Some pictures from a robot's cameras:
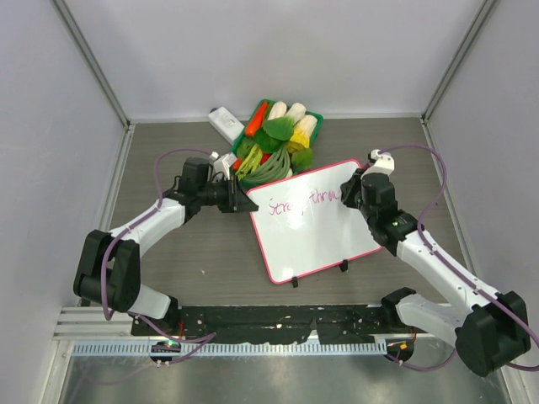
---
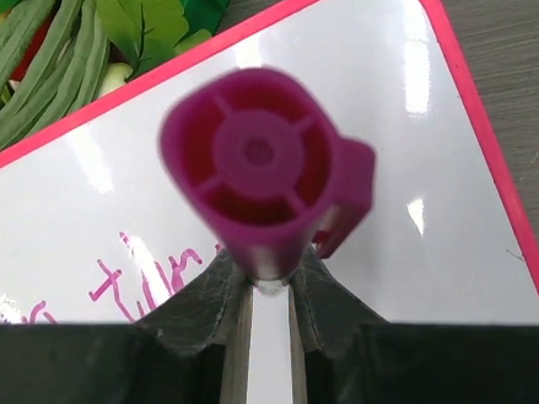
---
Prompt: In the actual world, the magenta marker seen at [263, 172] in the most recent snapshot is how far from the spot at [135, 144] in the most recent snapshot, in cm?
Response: 13.6

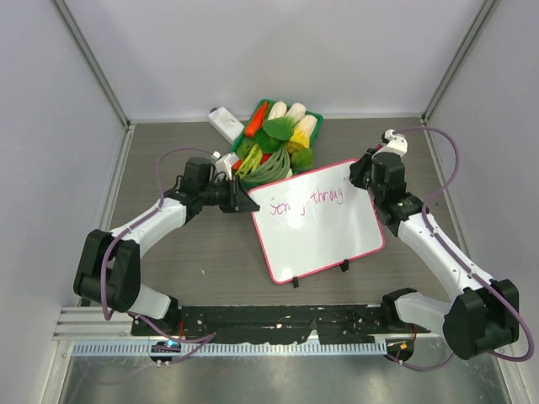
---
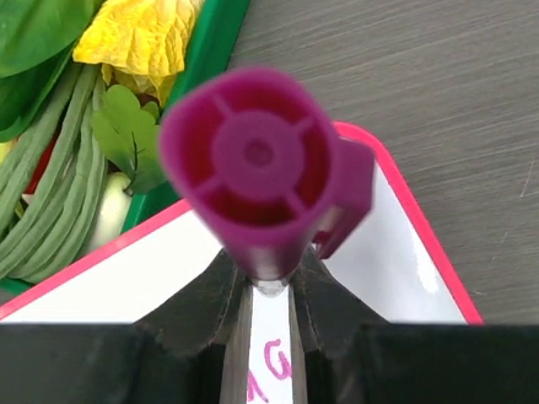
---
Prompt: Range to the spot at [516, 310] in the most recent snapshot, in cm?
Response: 29.0

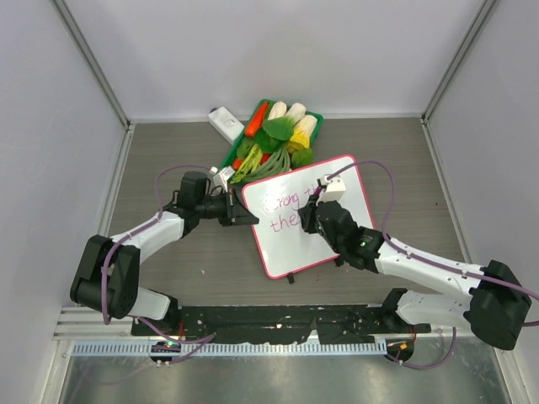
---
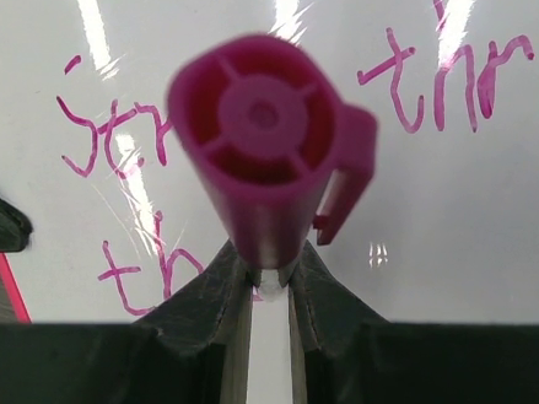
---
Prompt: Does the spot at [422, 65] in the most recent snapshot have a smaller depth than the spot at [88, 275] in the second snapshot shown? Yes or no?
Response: yes

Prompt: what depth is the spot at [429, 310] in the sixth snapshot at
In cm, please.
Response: 17.7

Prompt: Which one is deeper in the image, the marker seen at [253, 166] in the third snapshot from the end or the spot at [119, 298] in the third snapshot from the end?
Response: spot at [119, 298] in the third snapshot from the end

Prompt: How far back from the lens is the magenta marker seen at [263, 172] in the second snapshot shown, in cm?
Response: 6.5

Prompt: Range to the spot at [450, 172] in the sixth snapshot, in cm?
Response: 15.9

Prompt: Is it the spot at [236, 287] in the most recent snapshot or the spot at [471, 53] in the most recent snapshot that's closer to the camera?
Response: spot at [236, 287] in the most recent snapshot

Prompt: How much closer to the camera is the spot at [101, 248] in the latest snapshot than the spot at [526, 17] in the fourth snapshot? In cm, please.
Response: 12.6

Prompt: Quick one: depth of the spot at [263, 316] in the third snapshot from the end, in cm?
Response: 20.9

